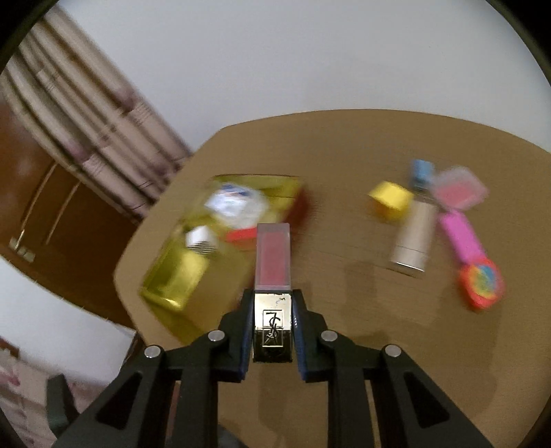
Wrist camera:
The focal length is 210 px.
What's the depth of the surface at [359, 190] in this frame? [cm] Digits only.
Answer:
24.5
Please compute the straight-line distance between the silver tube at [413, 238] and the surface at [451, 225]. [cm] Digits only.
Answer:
4.6
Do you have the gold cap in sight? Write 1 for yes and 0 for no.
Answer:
1
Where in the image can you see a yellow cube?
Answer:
[391, 198]
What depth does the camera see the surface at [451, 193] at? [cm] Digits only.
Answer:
16.3
